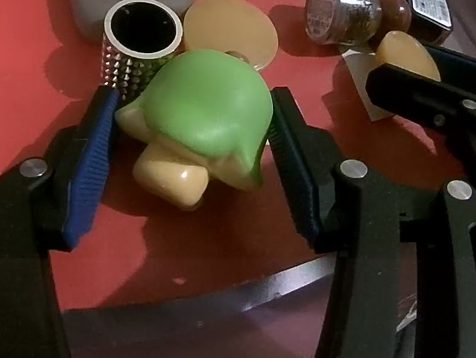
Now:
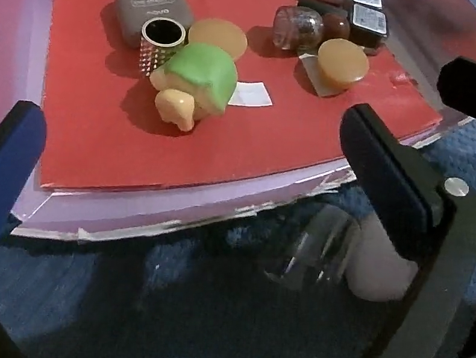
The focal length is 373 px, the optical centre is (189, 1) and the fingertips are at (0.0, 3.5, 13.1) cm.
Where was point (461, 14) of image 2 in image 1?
out of view
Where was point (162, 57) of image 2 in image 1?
[138, 74]
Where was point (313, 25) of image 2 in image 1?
[370, 11]
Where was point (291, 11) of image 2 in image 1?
out of view
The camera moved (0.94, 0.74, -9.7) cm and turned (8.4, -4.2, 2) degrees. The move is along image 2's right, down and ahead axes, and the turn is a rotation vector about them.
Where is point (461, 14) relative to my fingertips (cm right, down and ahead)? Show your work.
Same point in image 1: out of view, so can't triangulate
Depth ≈ 23.2 cm
Right of the camera ≈ 21.1 cm
Down from the camera ≈ 1.0 cm
Offset = (right, down, depth) - fingertips = (21.1, 1.0, 23.2) - (0.0, 3.5, 13.1) = (21.1, -2.5, 10.1) cm
Between the fingers? no
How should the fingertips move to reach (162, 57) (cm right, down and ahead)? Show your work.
Same point in image 1: (138, 74)
Lens distortion: small
With the camera's turn undone = (138, 74) rotated by (-8.4, 4.2, -2) degrees = (168, 133)
Shift in y = 133 - 57 = 76 px
Pixels from centre = 133 - 1 = 132 px
Depth = (focal length · move down - pixels from centre · move ahead) / shift = (373 · 0.74 - 132 · (-9.7)) / 76 = (276.02 - (-1280.4)) / 76 = 1556.42 / 76 = 20.5 cm
Right of the camera = (x - centre x) · depth / focal length = (162 - 189) · 20.5 / 373 = -1.5 cm
Down from the camera = (y - centre y) · depth / focal length = (57 - 1) · 20.5 / 373 = 3.1 cm
Offset = (right, down, depth) - fingertips = (-1.5, 3.1, 20.5) - (0.0, 3.5, 13.1) = (-1.5, -0.4, 7.4) cm
Between the fingers? no
